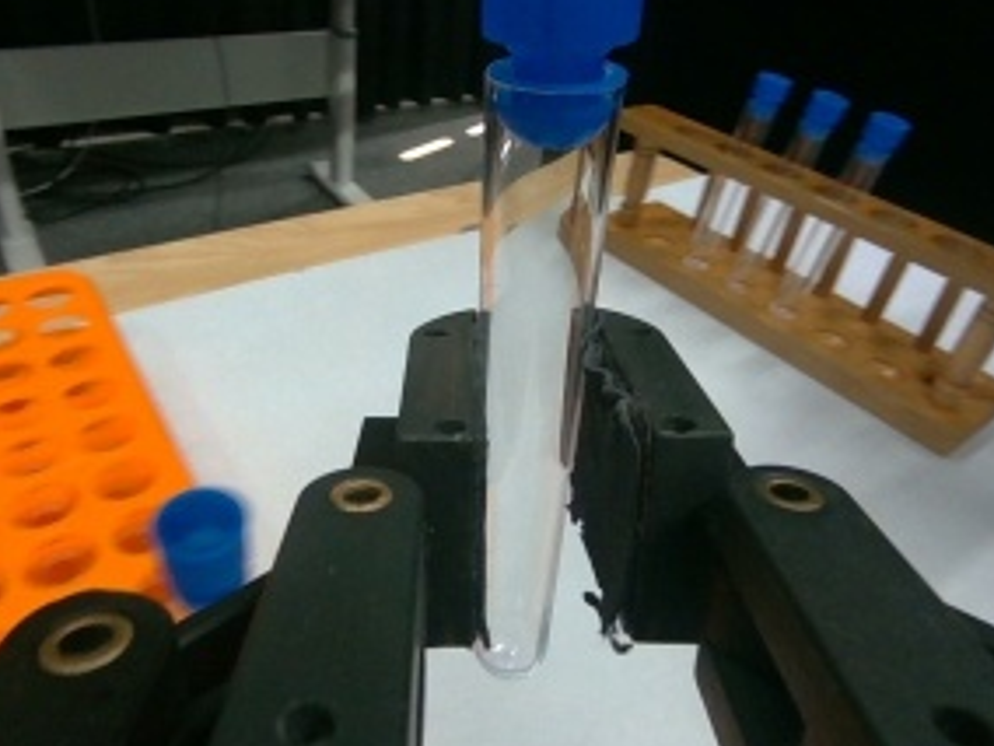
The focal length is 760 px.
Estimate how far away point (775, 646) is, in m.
0.060
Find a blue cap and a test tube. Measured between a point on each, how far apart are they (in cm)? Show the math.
Blue cap: pixel (197, 523), depth ≈ 13.1 cm
Test tube: pixel (771, 85), depth ≈ 38.8 cm
Offset across the image ≈ 26.4 cm
Depth offset = 38.8 − 13.1 = 25.7 cm
Distance = √(offset across the image² + depth offset²) = √(26.4² + 25.7²) = 36.8 cm
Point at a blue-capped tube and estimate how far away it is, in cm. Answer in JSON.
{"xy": [862, 173], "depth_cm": 36.1}
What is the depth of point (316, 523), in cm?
6.7
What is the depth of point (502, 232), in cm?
7.3
